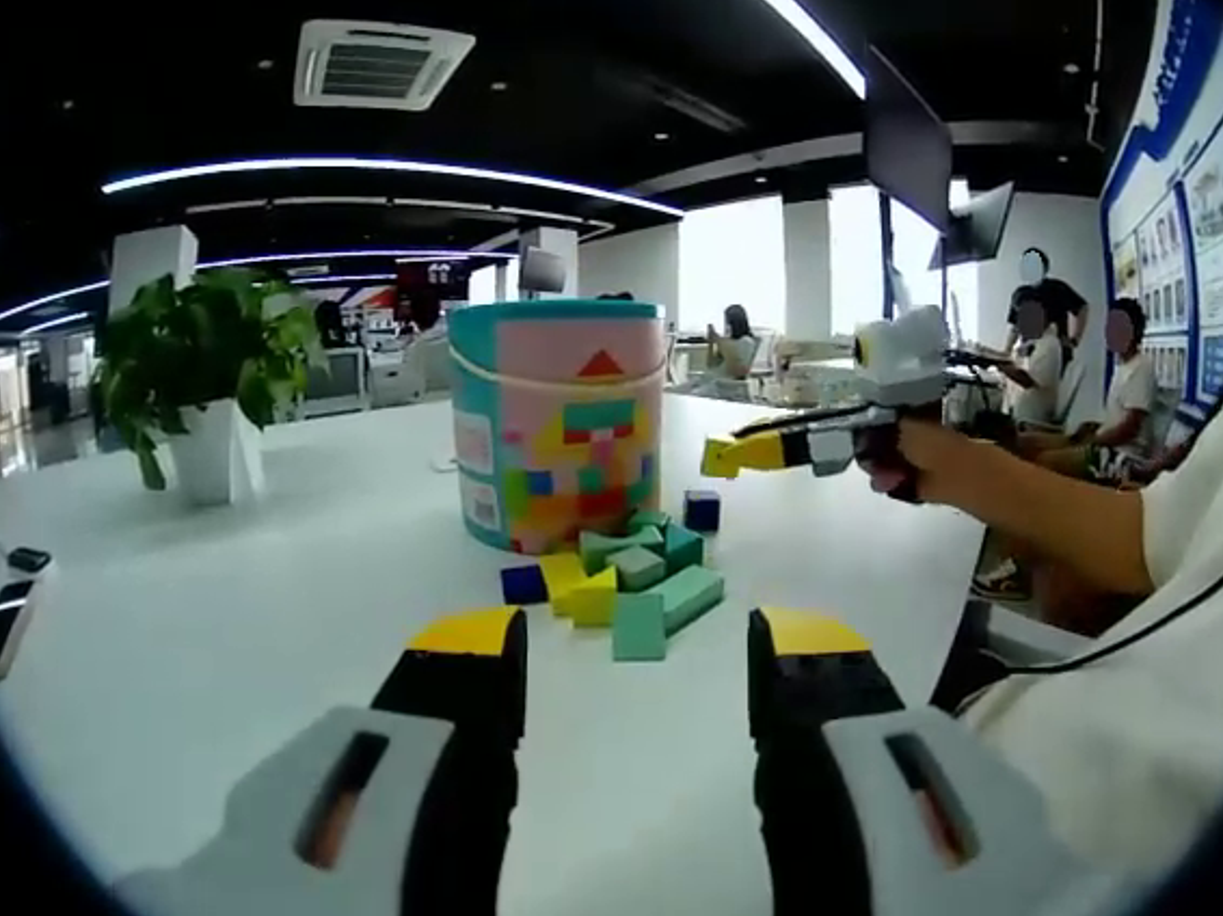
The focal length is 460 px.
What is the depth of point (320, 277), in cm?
520.5
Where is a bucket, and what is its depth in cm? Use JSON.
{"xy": [556, 376], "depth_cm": 32.9}
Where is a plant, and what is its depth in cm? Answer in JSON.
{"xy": [262, 364], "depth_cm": 41.2}
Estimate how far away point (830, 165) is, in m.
4.121
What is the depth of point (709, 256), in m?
5.443
